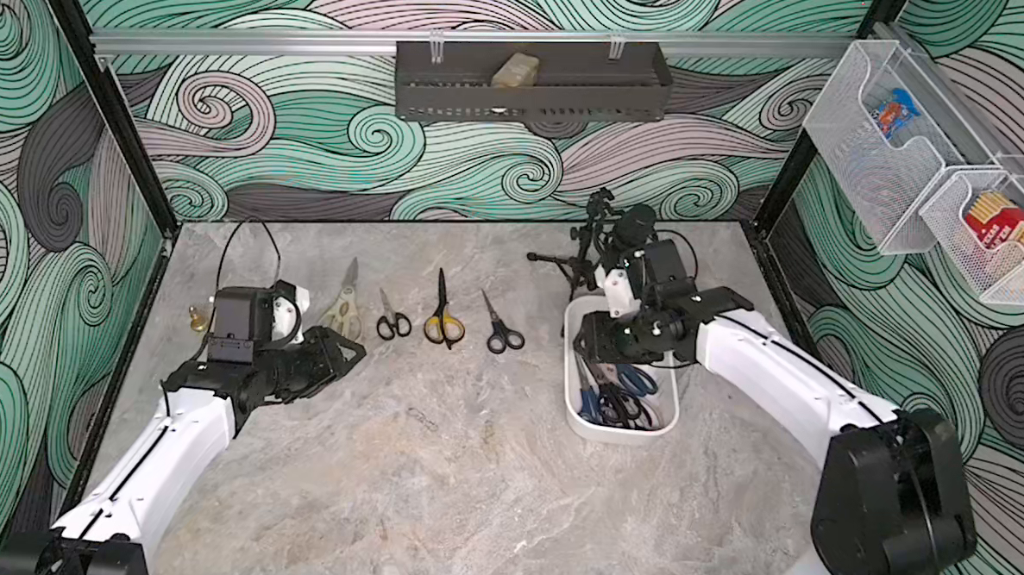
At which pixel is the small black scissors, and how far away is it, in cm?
(391, 325), 108.2 cm
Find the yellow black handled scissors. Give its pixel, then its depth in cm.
(442, 324), 107.3 cm
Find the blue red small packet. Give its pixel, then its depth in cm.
(891, 115), 85.6 cm
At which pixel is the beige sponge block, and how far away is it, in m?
(518, 70), 0.927 m
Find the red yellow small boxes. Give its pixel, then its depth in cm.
(996, 219), 67.5 cm
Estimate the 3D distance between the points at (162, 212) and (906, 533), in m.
1.208
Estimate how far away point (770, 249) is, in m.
1.266
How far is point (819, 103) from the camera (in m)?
0.949
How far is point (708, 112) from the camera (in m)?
1.088
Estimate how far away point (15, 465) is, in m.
0.833
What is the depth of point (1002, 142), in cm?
74.0
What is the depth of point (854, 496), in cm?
45.4
